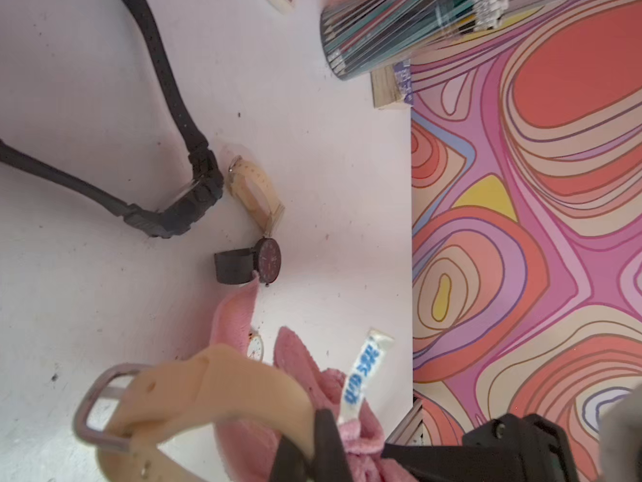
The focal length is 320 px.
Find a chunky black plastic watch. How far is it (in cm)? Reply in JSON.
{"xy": [163, 224], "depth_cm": 19.5}
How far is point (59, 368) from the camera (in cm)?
18.3
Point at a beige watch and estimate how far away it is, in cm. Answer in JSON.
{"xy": [249, 184], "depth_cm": 28.1}
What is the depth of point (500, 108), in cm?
61.4
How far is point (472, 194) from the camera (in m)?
0.641
